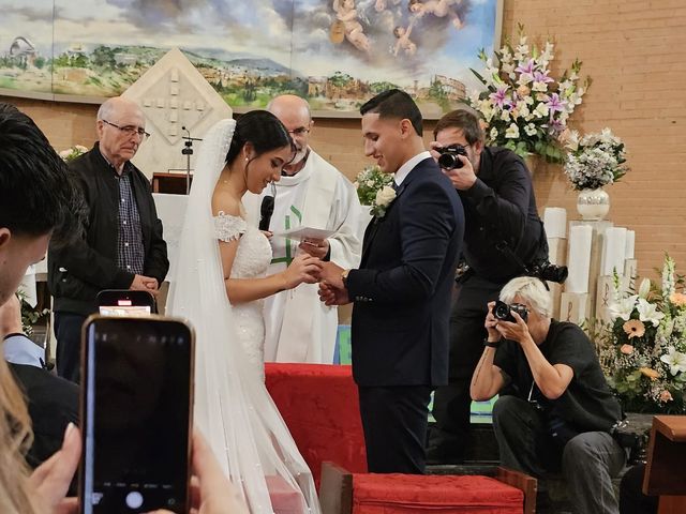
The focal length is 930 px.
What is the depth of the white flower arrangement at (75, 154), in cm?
625.0
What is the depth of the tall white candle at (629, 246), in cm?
697.3
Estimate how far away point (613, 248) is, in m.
6.770
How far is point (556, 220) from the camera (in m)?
7.188
